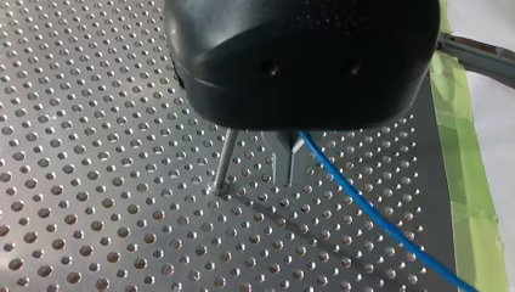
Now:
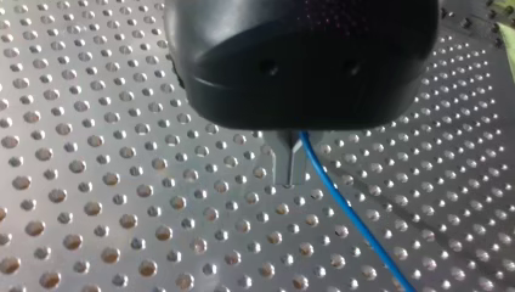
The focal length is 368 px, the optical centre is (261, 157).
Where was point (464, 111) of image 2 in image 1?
[385, 143]
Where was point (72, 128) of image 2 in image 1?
[51, 210]
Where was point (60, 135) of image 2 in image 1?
[42, 219]
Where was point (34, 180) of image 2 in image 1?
[26, 261]
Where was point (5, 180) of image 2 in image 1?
[4, 264]
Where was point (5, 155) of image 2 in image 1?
[1, 242]
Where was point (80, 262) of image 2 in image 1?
out of view
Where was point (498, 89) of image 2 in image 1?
[418, 116]
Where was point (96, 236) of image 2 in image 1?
out of view
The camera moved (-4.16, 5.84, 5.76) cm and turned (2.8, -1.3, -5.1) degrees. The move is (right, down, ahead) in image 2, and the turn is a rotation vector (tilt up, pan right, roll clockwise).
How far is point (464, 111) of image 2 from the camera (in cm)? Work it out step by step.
In image 1: (385, 143)
Lens distortion: small
Without the rotation = (385, 143) rotated by (-2.8, 1.3, 5.1) degrees = (394, 172)
Shift in x = 394 - 464 = -70 px
Pixels from centre = 394 - 261 = 133 px
Depth = (focal length * move right - pixels from centre * move ahead) / shift = (368 * (-4.16) - 133 * 5.76) / (-70) = (-1530.88 - 766.08) / (-70) = -2296.96 / (-70) = 32.8 cm
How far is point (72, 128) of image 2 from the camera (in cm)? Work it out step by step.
In image 1: (51, 210)
Lens distortion: small
Without the rotation = (51, 210) rotated by (-2.8, 1.3, 5.1) degrees = (56, 209)
Shift in y = 209 - 128 = 81 px
Pixels from centre = 209 - 157 = 52 px
Depth = (focal length * move down - pixels from centre * move ahead) / shift = (368 * 5.84 - 52 * 5.76) / 81 = (2149.12 - 299.52) / 81 = 1849.6 / 81 = 22.8 cm
